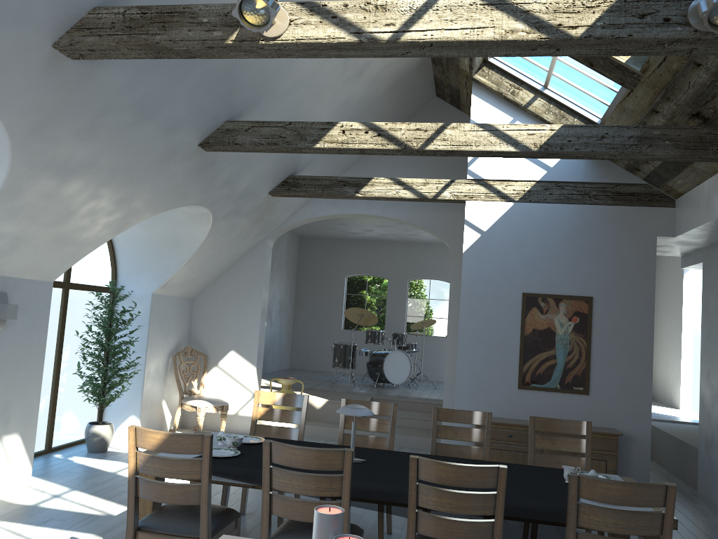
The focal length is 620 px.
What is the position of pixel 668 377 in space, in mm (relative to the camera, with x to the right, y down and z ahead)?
(5763, 2004, 11576)

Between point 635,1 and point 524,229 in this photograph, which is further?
point 524,229

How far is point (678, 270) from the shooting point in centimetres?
1136

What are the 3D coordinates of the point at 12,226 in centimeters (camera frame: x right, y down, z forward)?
(-265, -33, 476)

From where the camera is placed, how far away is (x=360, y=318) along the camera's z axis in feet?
36.3

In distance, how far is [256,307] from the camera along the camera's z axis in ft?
28.5

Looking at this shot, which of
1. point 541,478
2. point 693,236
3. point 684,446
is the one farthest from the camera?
point 684,446

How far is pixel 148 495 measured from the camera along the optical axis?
10.7 ft

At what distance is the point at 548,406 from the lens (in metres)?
6.67

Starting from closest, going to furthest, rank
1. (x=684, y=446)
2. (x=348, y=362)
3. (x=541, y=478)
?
(x=541, y=478) → (x=684, y=446) → (x=348, y=362)

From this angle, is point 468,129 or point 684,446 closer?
point 468,129

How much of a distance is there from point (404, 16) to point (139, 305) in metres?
5.65

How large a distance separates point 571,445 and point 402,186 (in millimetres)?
3540

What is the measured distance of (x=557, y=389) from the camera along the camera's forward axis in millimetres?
6665

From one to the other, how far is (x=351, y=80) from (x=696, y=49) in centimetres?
389

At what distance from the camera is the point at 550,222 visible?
6.86m

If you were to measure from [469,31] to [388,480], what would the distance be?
2.49 metres

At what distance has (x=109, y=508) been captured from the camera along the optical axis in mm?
5022

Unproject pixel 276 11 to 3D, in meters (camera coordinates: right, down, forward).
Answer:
(-0.40, -1.27, 3.05)

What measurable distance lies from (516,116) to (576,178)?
0.97m

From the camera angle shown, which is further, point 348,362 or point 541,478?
point 348,362

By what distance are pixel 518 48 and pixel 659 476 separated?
648cm

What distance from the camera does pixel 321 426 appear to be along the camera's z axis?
8667 millimetres
